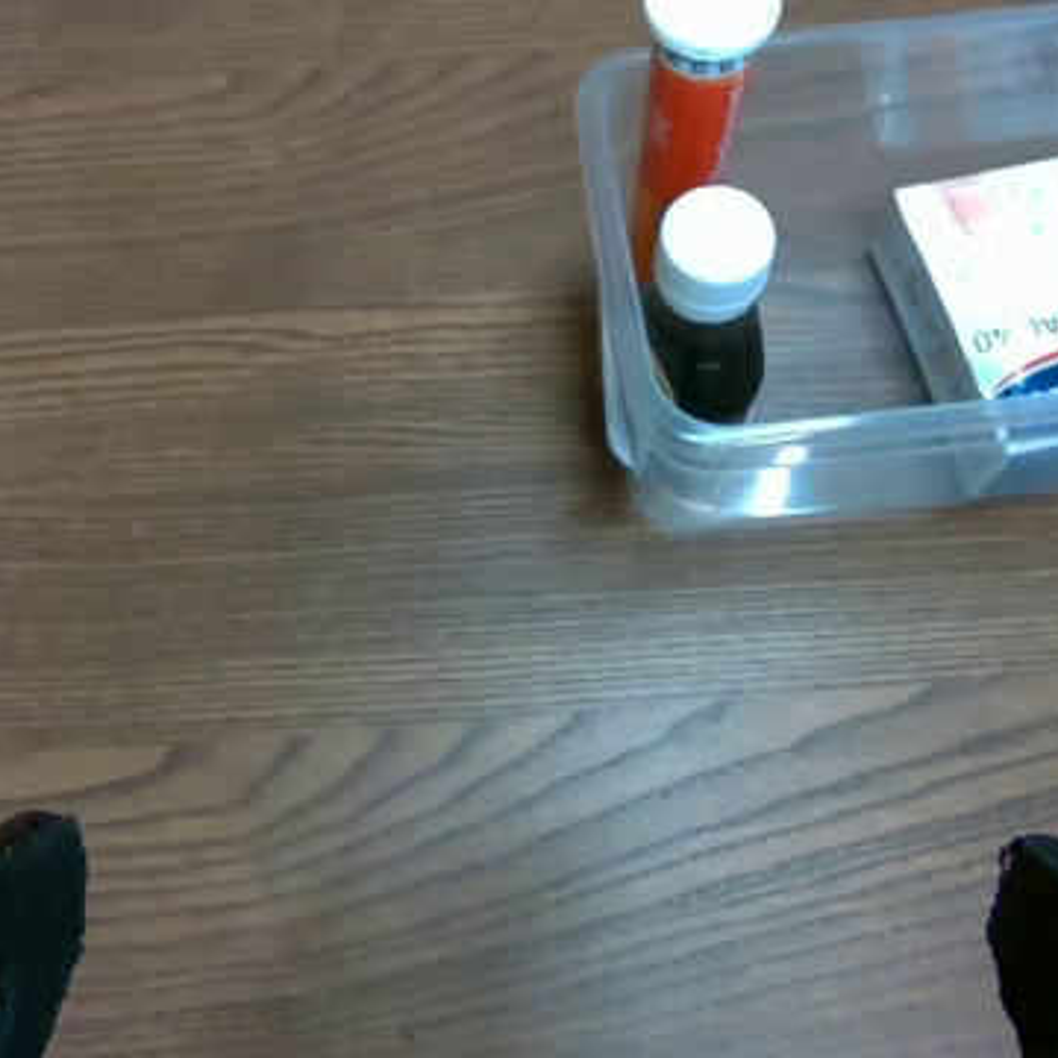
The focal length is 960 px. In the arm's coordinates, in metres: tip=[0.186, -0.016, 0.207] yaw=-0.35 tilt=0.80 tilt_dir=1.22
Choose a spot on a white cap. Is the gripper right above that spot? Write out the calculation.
White cap: pixel (718, 224)
Where the gripper would land: (525, 875)
Gap right in the image ~ 0.046 m
Gap up in the image ~ 0.156 m
Image right, in the arm's axes = (cos(yaw), sin(yaw)) = (cos(-0.35), sin(-0.35)) = (0.939, -0.343)
Image up, in the arm's axes = (-sin(yaw), cos(yaw)) = (0.343, 0.939)
Move = gap right * image right + gap up * image up = 0.046 * (0.939, -0.343) + 0.156 * (0.343, 0.939) = (0.097, 0.131) m
Target = tip + move = (0.186, -0.016) + (0.097, 0.131) = (0.283, 0.115) m
Distance to move = sqrt(0.097**2 + 0.131**2) = 0.163 m
Lined up (within 0.02 m)? 0.163 >= 0.02, so no
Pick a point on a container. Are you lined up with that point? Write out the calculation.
Container: pixel (915, 101)
Where the gripper would land: (525, 875)
Gap right in the image ~ 0.123 m
Gap up in the image ~ 0.239 m
Image right, in the arm's axes = (cos(yaw), sin(yaw)) = (cos(-0.35), sin(-0.35)) = (0.939, -0.343)
Image up, in the arm's axes = (-sin(yaw), cos(yaw)) = (0.343, 0.939)
Move = gap right * image right + gap up * image up = 0.123 * (0.939, -0.343) + 0.239 * (0.343, 0.939) = (0.197, 0.182) m
Target = tip + move = (0.186, -0.016) + (0.197, 0.182) = (0.383, 0.166) m
Distance to move = sqrt(0.197**2 + 0.182**2) = 0.268 m
Lined up (within 0.02 m)? 0.268 >= 0.02, so no
